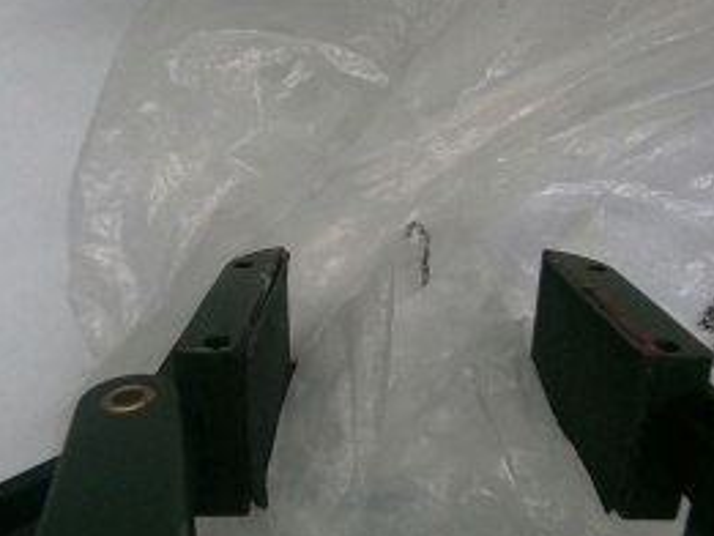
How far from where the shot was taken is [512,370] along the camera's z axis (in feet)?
0.315

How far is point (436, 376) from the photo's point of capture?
9.6 cm

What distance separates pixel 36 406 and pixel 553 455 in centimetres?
8.8

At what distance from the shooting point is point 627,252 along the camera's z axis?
120 mm

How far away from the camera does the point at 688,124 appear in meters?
0.137

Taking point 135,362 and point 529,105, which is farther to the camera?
point 529,105

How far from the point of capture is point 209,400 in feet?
0.227

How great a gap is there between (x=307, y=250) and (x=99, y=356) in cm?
4.2

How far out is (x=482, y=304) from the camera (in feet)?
0.332

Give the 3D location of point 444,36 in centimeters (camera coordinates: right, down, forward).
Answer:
(2.2, -5.9, 15.1)

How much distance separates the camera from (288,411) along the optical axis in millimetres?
94

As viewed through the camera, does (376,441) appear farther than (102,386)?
Yes

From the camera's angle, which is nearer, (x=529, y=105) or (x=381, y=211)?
(x=381, y=211)

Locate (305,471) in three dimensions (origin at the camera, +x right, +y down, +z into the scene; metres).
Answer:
(-0.008, 0.030, 0.088)

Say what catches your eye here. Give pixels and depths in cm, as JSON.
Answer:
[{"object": "bag", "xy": [460, 211], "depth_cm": 11.1}]

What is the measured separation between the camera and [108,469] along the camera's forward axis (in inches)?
2.17

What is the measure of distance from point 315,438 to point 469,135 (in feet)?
0.229

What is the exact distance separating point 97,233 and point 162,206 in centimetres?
1.8
